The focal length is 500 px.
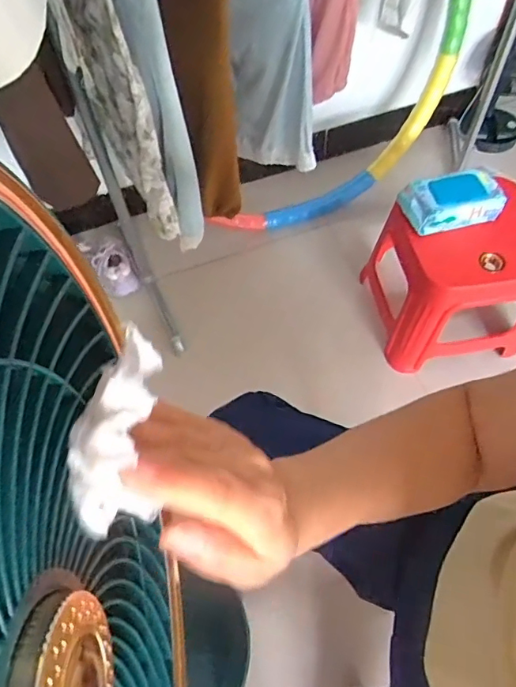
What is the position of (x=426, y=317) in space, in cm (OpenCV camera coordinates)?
(32.8, -5.1, 97.8)

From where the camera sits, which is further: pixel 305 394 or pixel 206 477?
pixel 305 394

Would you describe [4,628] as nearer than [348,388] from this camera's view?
Yes

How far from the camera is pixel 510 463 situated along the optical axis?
40.3 cm

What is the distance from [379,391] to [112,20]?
0.965 metres

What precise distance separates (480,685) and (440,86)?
1190mm

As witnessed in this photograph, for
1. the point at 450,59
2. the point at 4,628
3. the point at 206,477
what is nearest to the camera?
the point at 4,628

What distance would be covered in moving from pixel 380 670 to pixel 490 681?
57.0cm

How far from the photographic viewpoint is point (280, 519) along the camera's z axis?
226 millimetres

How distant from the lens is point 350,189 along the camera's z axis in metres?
1.336

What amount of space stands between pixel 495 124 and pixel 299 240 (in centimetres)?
66.4

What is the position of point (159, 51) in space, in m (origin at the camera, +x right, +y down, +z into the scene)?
(-0.122, -0.361, 0.611)

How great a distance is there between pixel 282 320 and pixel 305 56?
70.3 cm

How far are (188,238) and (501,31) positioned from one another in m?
0.950

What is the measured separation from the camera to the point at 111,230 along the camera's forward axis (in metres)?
1.251

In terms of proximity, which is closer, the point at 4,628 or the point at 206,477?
the point at 4,628

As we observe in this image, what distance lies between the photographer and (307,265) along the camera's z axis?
1.334 m

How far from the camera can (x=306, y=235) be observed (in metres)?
1.331

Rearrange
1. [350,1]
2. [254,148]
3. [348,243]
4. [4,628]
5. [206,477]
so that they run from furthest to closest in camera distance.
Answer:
[348,243], [254,148], [350,1], [206,477], [4,628]

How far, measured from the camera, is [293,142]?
936mm

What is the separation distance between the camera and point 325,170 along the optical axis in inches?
58.72

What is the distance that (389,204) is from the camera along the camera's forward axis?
4.414 ft

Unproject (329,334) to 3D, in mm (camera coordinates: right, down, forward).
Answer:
(190, -24, 1322)
